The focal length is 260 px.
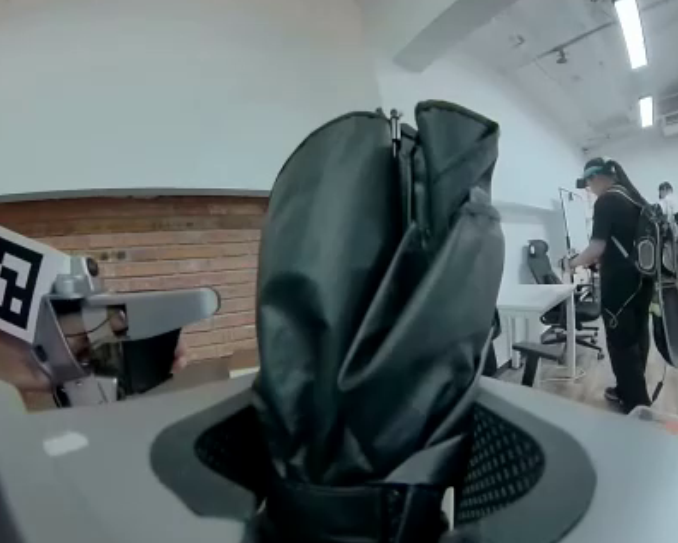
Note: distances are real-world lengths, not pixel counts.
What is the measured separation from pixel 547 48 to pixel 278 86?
290.6 centimetres

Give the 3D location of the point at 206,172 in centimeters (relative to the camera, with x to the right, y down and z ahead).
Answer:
(-50.5, -36.1, 88.0)

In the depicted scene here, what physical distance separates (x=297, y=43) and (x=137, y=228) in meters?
1.157

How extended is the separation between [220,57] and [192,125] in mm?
376

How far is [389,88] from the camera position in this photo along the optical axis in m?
1.057

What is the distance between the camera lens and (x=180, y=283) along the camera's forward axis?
3.156 ft

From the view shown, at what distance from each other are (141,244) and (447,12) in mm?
1626

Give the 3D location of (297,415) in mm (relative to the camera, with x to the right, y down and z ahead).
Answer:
(-14, 46, 78)

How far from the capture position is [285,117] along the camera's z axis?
1.017 metres

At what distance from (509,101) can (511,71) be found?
1.332 feet

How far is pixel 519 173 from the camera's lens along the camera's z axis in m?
2.068

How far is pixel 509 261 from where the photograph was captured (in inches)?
82.35

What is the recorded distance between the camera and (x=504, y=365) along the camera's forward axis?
195.1 cm

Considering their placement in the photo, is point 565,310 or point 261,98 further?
point 565,310

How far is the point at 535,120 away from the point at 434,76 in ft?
7.107

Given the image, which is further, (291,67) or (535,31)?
(535,31)

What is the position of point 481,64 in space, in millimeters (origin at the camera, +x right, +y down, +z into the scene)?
(1498, -2218, 1989)

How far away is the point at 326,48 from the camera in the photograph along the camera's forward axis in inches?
43.78

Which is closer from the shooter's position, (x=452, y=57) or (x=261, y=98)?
(x=261, y=98)

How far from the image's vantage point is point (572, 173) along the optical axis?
308.3 cm

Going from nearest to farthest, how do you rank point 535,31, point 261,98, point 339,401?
point 339,401, point 261,98, point 535,31

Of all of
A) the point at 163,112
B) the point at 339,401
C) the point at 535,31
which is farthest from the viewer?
the point at 535,31

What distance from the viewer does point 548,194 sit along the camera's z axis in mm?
2416
